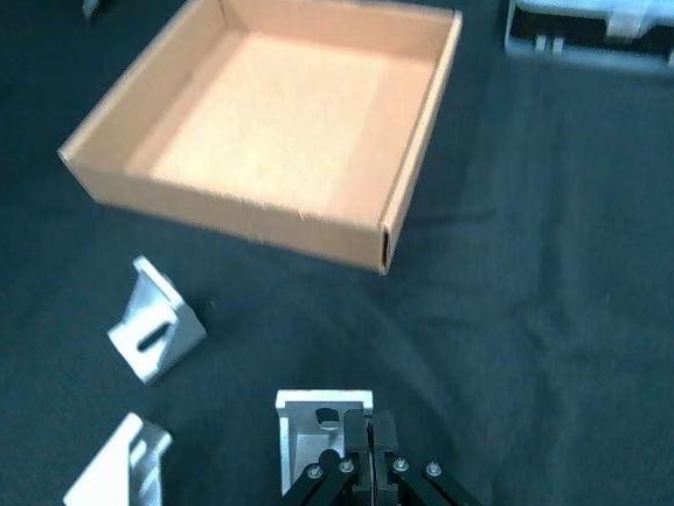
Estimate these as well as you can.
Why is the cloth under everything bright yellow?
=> It isn't yellow; the cloth is a very dark colour, close to black.
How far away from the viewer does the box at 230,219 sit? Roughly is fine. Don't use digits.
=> Two hundred sixty-six millimetres.
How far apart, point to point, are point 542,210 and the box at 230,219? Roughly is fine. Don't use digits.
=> One hundred eighty-nine millimetres.
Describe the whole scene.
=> A dark, slightly wrinkled cloth covers the surface, with an empty open cardboard box toward the top. Silver metal brackets lie at the lower left and near the bottom centre, where black gripper fingers reach in beside one of them. Part of a clear plastic case shows in the top right corner.
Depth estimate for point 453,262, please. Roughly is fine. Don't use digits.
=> Two hundred sixty-six millimetres.
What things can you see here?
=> An open cardboard box, three silver metal brackets, part of a clear plastic case, a small partly visible item at the top edge, and black gripper fingers, all over a dark cloth.
